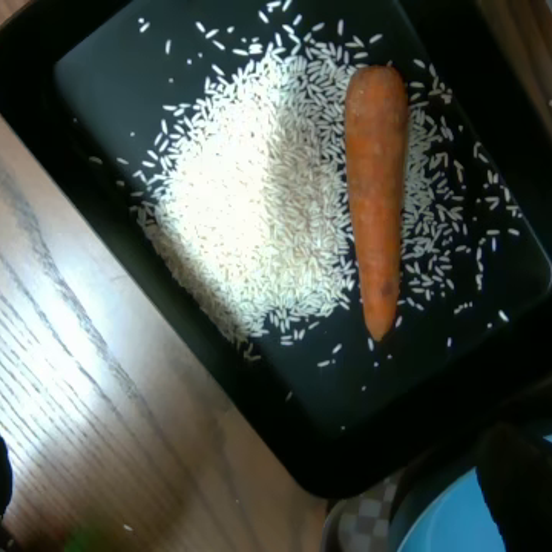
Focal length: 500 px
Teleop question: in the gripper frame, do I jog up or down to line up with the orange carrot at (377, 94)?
In the gripper frame, the vertical direction toward the orange carrot at (377, 94) is up.
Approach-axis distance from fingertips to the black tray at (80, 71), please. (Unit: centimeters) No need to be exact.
19 centimeters or so.
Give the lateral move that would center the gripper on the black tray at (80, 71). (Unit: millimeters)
Roughly 76 millimeters left for the black tray at (80, 71).
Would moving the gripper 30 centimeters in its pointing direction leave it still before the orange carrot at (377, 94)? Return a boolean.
false
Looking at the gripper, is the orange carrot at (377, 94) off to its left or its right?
Right, I think.
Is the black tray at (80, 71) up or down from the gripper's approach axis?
In the end effector's frame, the vertical direction toward the black tray at (80, 71) is up.
